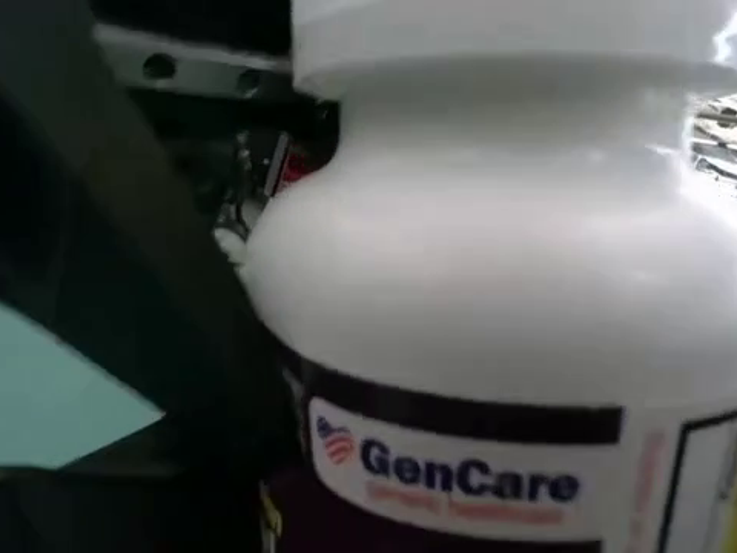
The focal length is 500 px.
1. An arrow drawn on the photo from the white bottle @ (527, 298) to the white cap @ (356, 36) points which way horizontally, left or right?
left
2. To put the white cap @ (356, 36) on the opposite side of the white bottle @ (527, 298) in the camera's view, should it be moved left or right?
right
